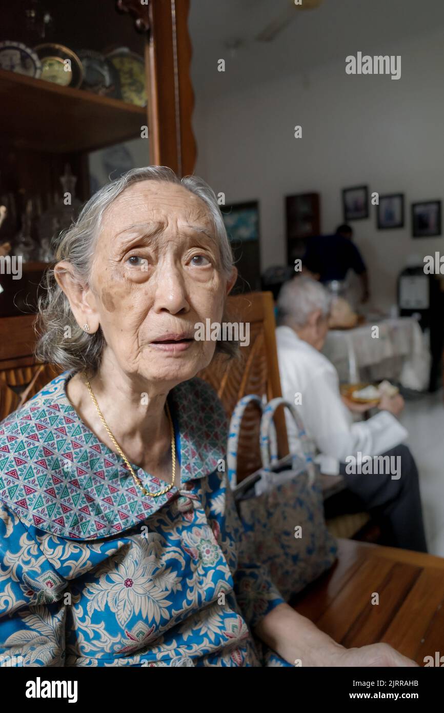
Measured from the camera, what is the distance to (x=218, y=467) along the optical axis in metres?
0.81

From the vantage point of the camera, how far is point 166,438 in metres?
0.79

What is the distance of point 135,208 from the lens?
2.07 feet

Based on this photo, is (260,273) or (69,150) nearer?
(69,150)

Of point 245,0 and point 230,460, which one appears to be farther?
point 245,0

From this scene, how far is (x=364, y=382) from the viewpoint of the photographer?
250cm

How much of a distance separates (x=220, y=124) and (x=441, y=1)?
1.19 meters

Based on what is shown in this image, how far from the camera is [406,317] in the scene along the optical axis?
2.59m

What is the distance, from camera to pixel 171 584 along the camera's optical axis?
676 mm

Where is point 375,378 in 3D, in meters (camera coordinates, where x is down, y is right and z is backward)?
(0.11, 0.80, -2.57)

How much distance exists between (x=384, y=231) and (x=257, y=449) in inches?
63.4

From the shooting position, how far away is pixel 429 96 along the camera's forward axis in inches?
96.0

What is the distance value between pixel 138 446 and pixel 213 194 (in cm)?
39

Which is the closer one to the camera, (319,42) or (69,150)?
(69,150)

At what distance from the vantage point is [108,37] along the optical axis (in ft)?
3.87

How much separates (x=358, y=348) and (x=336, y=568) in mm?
1431

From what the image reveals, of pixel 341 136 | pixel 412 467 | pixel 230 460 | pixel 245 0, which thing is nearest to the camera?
pixel 230 460

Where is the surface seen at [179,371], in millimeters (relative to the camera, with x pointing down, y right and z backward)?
(20, -55, -637)

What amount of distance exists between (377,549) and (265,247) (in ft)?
6.17

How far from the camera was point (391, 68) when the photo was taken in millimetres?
2598

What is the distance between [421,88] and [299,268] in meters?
1.08

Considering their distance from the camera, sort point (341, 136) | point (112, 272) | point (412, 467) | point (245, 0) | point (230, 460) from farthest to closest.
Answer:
point (341, 136)
point (245, 0)
point (412, 467)
point (230, 460)
point (112, 272)

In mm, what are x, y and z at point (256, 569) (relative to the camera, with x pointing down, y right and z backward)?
(395, 63, -909)
